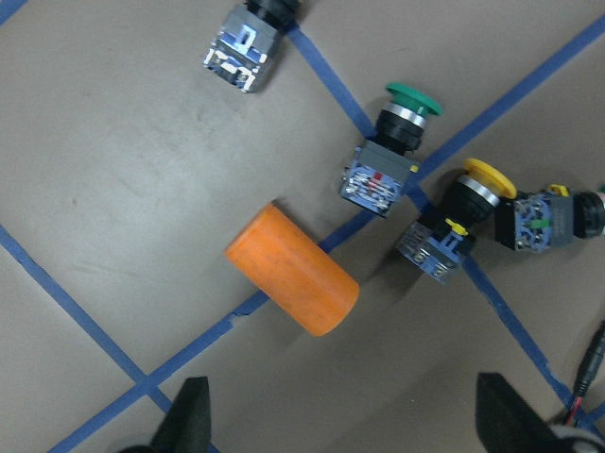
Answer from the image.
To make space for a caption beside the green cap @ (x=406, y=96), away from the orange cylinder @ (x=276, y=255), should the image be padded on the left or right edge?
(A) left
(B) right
(B) right
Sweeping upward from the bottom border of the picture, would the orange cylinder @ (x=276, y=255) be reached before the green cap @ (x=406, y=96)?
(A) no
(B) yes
(B) yes
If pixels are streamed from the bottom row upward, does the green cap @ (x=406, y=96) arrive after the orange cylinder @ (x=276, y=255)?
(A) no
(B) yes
(B) yes
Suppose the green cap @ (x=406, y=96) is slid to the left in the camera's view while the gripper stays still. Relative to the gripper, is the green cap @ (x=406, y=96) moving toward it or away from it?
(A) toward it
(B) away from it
(A) toward it
